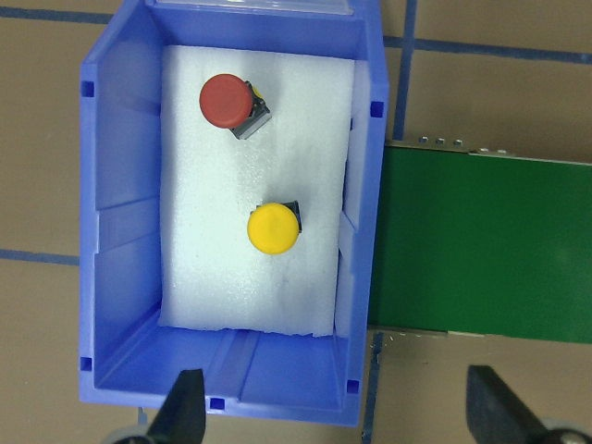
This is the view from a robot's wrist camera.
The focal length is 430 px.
**Question:** Find: distance between gripper tips and the red button at pixel (x=225, y=100). No need to be exact. Use a full sentence.
**Answer:** The gap between the jaw tips and the red button at pixel (x=225, y=100) is about 22 cm.

**Question:** What's the horizontal offset of the yellow button at pixel (x=275, y=229) from the tool tip in this view? No need to be exact. Use a full sentence.
**Answer:** The arm's lateral step to align the jaws with the yellow button at pixel (x=275, y=229) is 3 cm left.

**Question:** the depth at the yellow button at pixel (x=275, y=229)? No need to be exact. Use a full sentence.
**Answer:** In this image, the depth of the yellow button at pixel (x=275, y=229) is roughly 32 cm.

**Question:** Vertical offset of the yellow button at pixel (x=275, y=229) w.r.t. gripper axis, tool frame. No need to be exact. Use a full sentence.
**Answer:** To bring the jaws onto the yellow button at pixel (x=275, y=229) vertically in the wrist view, the gripper should travel 3 cm up.

